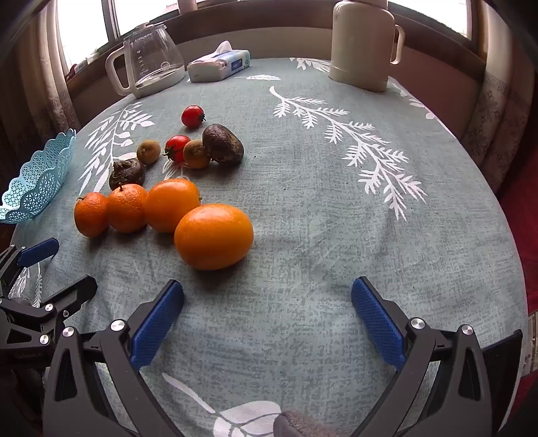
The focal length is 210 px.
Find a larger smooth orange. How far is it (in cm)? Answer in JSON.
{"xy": [214, 235], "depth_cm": 10.1}
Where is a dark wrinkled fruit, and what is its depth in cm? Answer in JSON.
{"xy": [223, 146], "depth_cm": 15.2}
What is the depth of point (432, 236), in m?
0.119
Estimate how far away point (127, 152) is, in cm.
21.5
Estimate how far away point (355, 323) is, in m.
0.093
